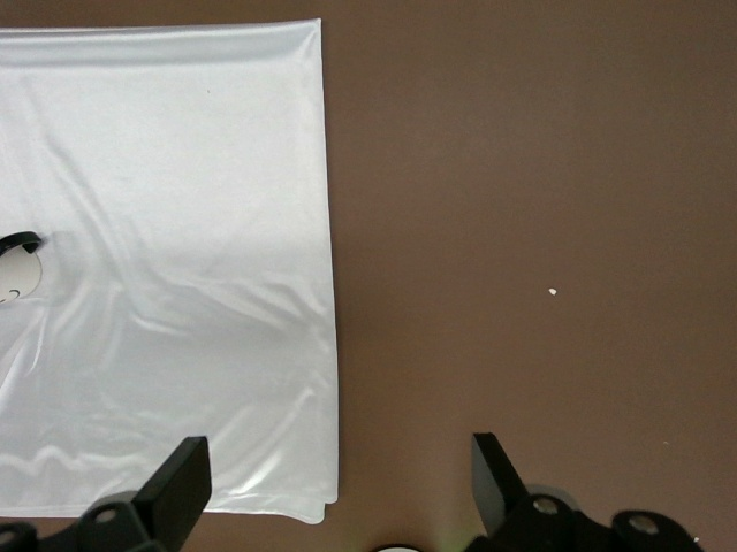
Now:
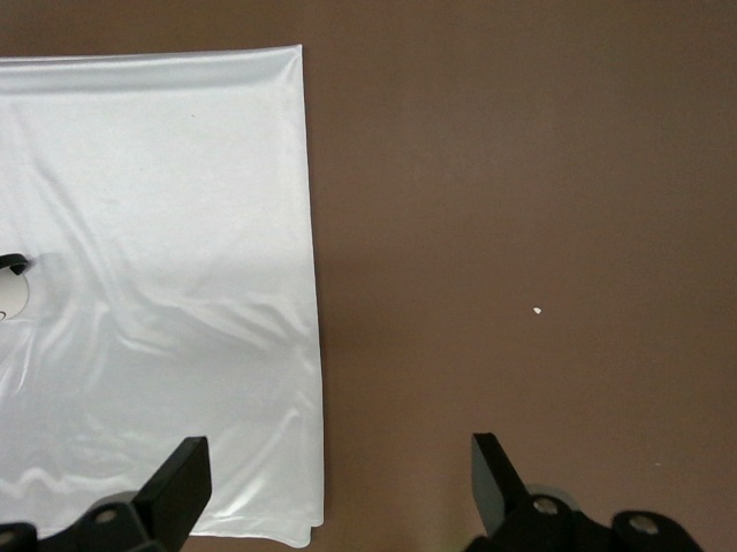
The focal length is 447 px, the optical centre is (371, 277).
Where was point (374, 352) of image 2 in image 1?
[390, 332]
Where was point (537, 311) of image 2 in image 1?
[552, 292]
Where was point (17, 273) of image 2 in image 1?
[30, 251]
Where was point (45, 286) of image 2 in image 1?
[58, 265]
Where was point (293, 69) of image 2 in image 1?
[311, 44]
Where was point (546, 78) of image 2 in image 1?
[568, 57]
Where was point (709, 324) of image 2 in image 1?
[722, 306]
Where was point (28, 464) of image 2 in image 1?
[43, 442]
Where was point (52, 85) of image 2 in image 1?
[63, 58]
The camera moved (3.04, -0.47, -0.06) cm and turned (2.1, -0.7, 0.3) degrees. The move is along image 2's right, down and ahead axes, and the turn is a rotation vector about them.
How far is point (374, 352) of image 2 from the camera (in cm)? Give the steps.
Same point in image 1: (390, 332)
Lens distortion: small
Corrected for the turn = (390, 332) rotated by (-2.1, 0.7, -0.3) degrees = (396, 349)
Shift in x = 396 − 374 = 22 px
Pixels from centre = 396 − 371 = 25 px
Depth = (focal length × move right − pixels from centre × move ahead) ÷ shift = (447 × 3.04 − 25 × (-0.06)) ÷ 22 = (1358.88 − (-1.5)) ÷ 22 = 1360.38 ÷ 22 = 61.8 cm
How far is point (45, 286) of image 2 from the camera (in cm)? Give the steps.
Same point in image 1: (58, 265)
Lens distortion: small
Corrected for the turn = (58, 265) rotated by (-2.1, 0.7, -0.3) degrees = (66, 283)
Shift in x = 66 − 45 = 21 px
Pixels from centre = 66 − 371 = -305 px
Depth = (focal length × move right − pixels from centre × move ahead) ÷ shift = (447 × 3.04 − (-305) × (-0.06)) ÷ 21 = (1358.88 − 18.3) ÷ 21 = 1340.58 ÷ 21 = 63.8 cm
